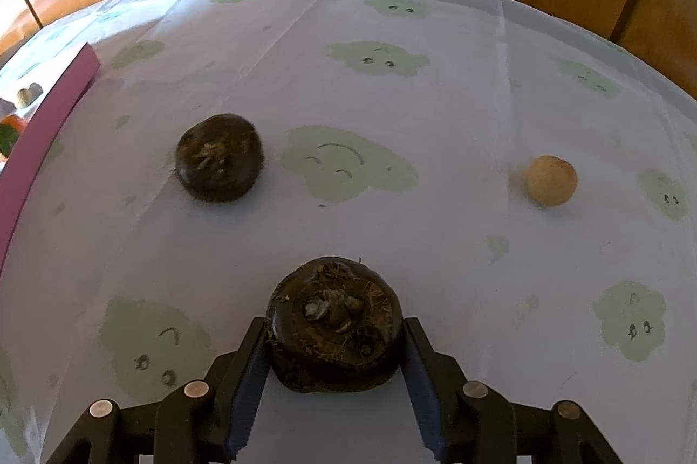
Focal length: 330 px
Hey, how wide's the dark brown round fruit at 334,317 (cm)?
4 cm
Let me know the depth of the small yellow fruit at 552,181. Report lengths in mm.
134 mm
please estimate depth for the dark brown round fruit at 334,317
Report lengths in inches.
4 in
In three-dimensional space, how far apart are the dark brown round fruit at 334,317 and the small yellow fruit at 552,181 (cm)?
12 cm
